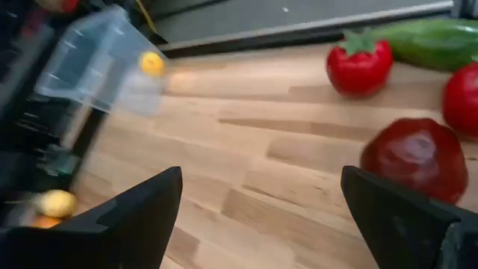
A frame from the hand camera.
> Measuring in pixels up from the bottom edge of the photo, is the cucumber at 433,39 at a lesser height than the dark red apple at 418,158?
no
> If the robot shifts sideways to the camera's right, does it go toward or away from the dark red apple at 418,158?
toward
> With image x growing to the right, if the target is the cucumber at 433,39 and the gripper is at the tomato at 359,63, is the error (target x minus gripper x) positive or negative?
positive
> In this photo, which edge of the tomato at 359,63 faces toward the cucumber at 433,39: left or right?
right
